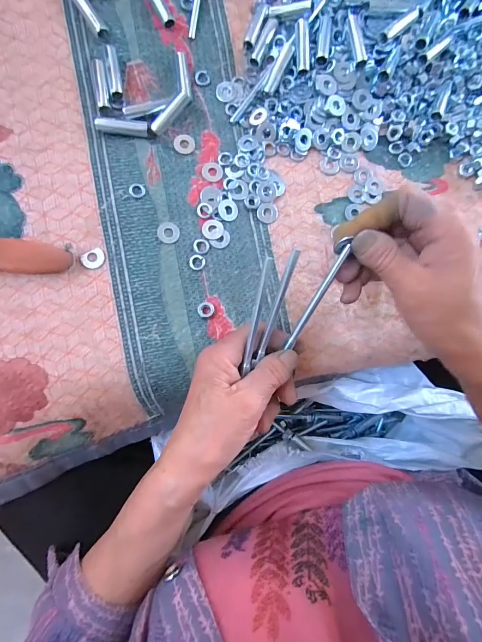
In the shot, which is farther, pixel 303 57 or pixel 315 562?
pixel 303 57

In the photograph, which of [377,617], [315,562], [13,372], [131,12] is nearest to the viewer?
[377,617]

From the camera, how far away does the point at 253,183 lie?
1.001 feet

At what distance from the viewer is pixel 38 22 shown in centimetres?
28.6

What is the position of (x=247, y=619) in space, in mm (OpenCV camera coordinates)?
(4, 173, 197)

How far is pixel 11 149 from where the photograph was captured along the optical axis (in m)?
0.279

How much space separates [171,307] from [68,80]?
8.45 inches

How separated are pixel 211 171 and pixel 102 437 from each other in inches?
10.28

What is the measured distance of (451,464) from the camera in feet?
1.196

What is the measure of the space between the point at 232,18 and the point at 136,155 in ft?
0.526

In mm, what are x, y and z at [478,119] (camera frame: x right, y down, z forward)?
(228, -193, 325)

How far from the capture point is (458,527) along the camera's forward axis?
8.81 inches

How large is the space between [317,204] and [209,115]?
128mm

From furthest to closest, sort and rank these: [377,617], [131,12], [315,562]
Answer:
1. [131,12]
2. [315,562]
3. [377,617]

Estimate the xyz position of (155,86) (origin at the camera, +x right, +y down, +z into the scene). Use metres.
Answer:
(-0.077, -0.211, 0.304)

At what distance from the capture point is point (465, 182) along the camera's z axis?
33.1cm

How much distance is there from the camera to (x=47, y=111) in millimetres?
285

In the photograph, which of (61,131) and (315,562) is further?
(61,131)

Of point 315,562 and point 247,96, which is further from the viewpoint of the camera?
point 247,96

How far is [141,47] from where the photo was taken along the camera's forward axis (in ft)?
0.989

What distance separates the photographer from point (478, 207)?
0.328 m

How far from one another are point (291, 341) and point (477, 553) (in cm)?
17.1

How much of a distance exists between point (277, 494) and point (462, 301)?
0.241 m
